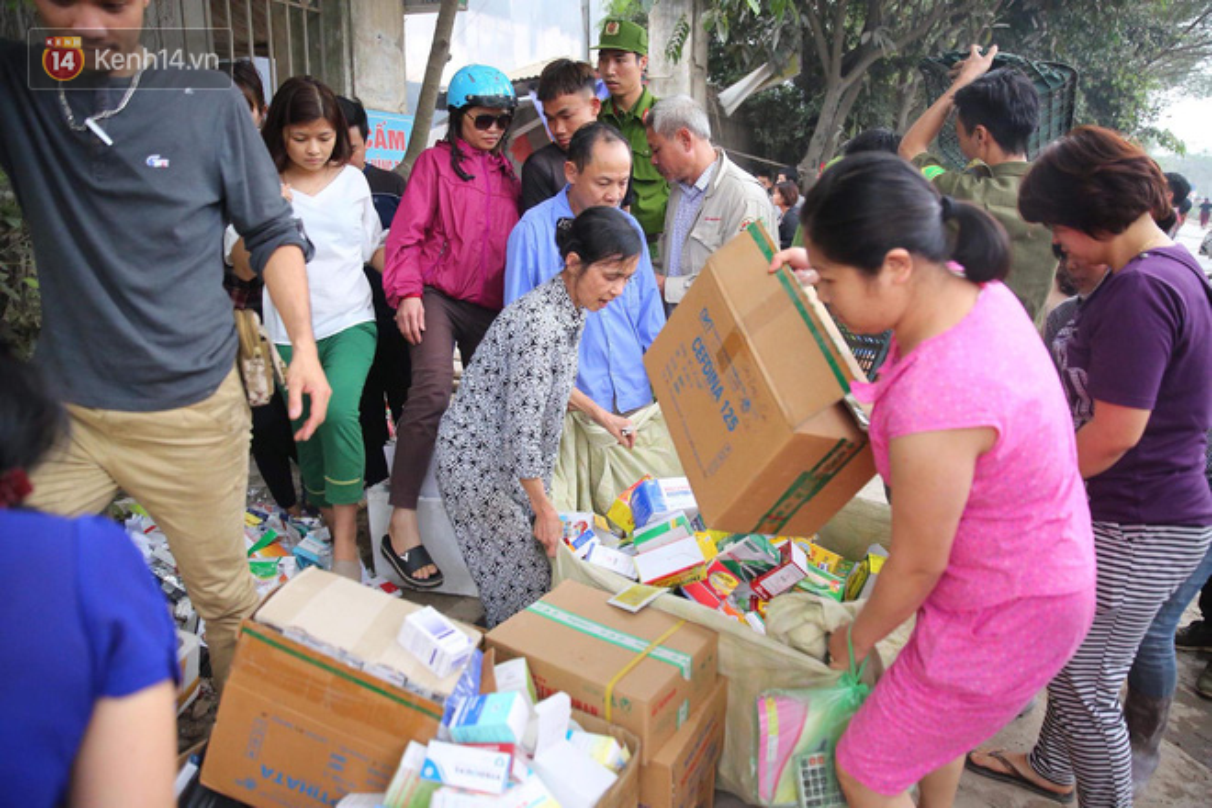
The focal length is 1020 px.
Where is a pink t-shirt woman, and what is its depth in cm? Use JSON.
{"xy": [952, 478], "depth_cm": 147.3}
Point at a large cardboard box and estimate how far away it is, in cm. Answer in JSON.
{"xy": [759, 397], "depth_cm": 173.3}
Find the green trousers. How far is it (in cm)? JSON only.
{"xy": [342, 419], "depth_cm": 269.7}
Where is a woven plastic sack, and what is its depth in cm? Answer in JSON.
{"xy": [744, 660], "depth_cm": 206.8}
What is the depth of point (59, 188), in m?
1.791
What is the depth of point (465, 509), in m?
2.568
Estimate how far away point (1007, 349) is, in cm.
151.3
